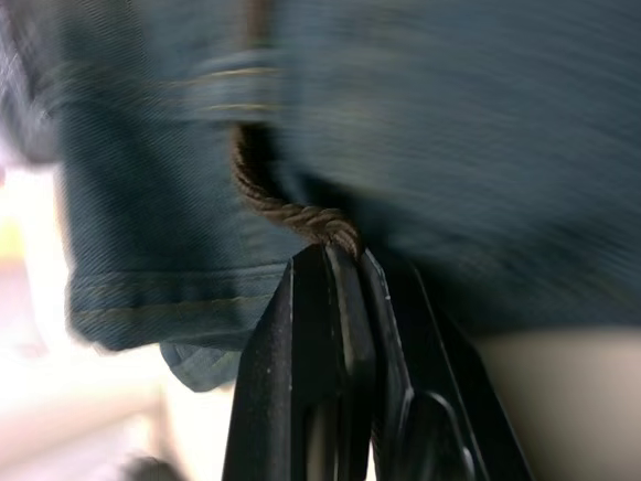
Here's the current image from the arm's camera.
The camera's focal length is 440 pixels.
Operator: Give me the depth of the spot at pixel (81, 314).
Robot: I'd say 9.4 centimetres.
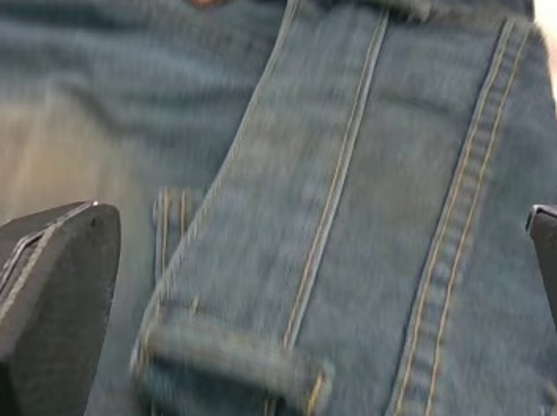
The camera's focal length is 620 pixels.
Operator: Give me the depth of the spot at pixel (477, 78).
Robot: I'd say 24.8 centimetres.
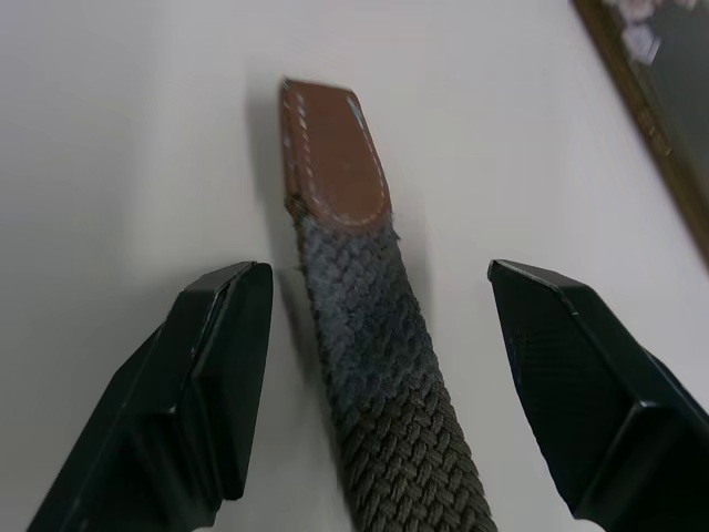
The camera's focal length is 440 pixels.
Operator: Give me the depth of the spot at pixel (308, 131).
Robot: I'd say 10.1 centimetres.
